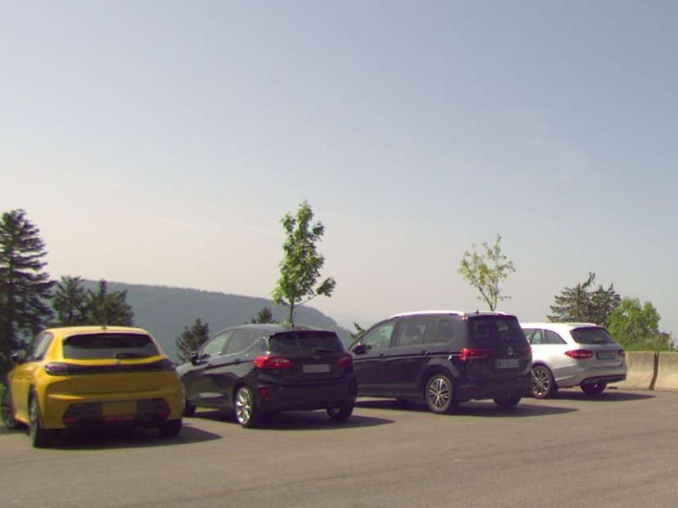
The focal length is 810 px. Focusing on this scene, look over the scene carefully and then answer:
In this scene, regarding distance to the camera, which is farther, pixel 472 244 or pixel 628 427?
pixel 472 244

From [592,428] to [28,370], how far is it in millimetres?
7404

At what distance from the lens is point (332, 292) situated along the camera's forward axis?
1932 centimetres

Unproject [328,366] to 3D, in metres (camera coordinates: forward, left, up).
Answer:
(11.94, 0.13, -1.58)

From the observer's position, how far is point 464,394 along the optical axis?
1245 centimetres

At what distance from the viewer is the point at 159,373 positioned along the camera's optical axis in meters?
10.8

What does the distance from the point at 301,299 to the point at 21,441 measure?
28.1 ft

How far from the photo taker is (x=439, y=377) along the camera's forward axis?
42.2 feet

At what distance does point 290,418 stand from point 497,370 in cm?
335

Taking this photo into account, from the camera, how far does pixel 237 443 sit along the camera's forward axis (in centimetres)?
1015

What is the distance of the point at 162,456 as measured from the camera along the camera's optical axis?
926 cm

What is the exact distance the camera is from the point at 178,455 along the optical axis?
30.7 ft

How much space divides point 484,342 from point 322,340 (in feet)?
8.34

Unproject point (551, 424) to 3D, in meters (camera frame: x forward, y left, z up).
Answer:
(10.94, -2.97, -2.30)

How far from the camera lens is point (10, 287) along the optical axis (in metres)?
83.5

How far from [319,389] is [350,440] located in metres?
1.80

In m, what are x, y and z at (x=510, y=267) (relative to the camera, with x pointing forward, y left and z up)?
(23.17, -5.01, -0.34)

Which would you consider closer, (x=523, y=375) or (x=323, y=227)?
(x=523, y=375)

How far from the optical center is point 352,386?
1195 cm

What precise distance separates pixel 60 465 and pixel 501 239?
16.5m

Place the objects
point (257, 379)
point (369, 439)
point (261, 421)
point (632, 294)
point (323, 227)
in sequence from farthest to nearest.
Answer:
point (632, 294), point (323, 227), point (261, 421), point (257, 379), point (369, 439)

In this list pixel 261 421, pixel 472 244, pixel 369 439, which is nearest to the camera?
pixel 369 439

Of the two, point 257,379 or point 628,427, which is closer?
point 628,427
